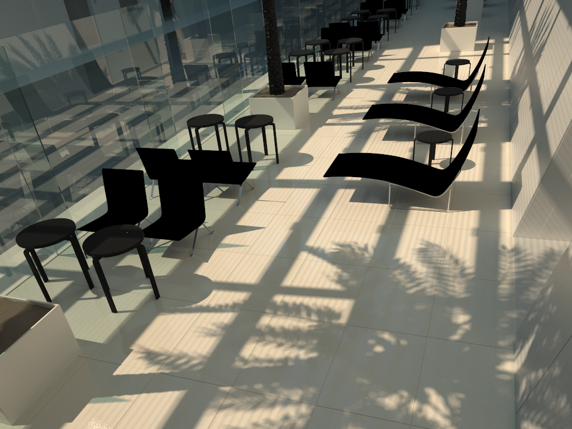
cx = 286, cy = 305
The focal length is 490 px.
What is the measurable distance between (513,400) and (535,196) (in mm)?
2879

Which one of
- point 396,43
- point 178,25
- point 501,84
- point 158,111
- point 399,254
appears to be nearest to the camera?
point 399,254

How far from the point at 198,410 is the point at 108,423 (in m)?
0.80

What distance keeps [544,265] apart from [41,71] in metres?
6.65

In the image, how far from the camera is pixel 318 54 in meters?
15.4

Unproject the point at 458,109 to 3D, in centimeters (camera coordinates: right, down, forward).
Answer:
(371, -421, 1046)

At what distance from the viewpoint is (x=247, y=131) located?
8.34 meters

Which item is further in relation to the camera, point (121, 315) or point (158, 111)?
point (158, 111)

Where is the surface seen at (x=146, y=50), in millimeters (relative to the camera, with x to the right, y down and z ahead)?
(-2194, -3991, 7636)

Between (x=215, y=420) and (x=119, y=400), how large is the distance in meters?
1.00

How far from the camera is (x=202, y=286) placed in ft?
19.5

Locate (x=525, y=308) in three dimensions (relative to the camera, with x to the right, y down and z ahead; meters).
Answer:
(2.49, 0.03, 5.07)

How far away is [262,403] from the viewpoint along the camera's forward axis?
436 centimetres

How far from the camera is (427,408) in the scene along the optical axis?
13.6 ft

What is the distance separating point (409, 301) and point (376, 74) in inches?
413

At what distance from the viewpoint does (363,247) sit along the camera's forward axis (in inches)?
249

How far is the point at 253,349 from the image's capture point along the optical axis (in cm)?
495

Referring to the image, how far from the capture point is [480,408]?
13.4ft

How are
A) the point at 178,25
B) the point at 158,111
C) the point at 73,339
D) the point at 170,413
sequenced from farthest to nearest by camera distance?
the point at 178,25 → the point at 158,111 → the point at 73,339 → the point at 170,413

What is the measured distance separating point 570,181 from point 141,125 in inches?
256

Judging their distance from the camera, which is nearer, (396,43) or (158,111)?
(158,111)

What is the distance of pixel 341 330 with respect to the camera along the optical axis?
16.6 feet

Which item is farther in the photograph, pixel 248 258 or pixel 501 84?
pixel 501 84
